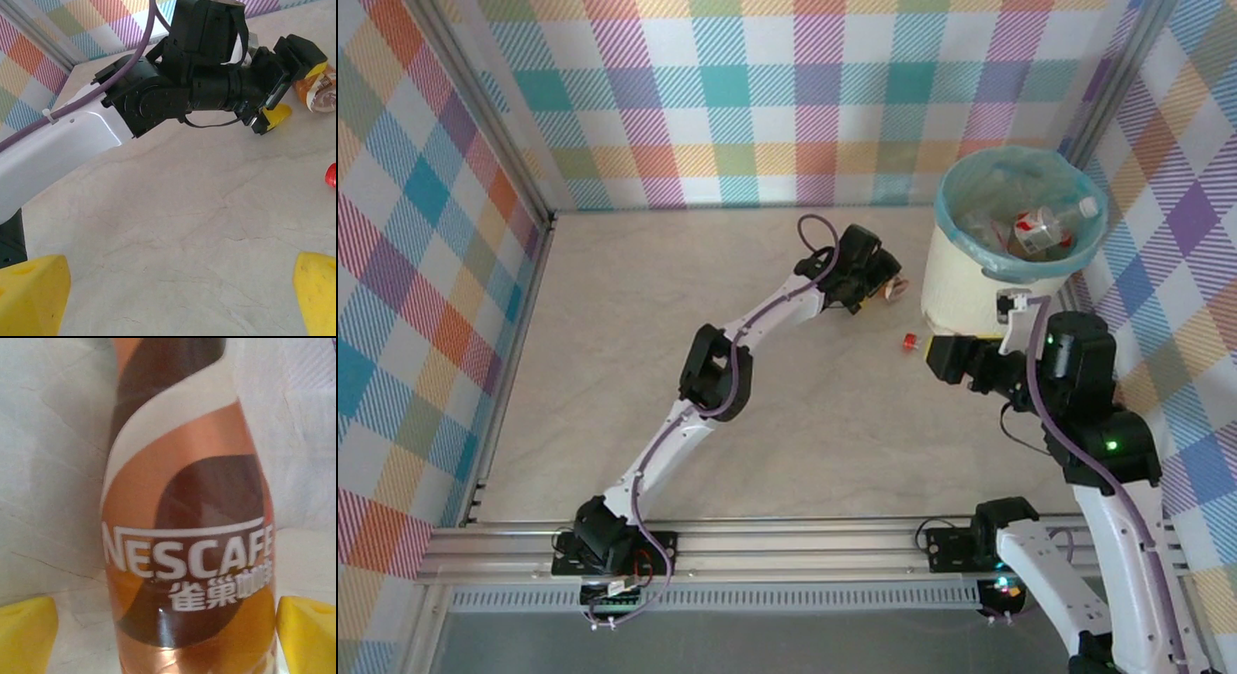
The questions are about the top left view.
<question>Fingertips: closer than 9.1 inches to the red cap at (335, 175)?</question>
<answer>no</answer>
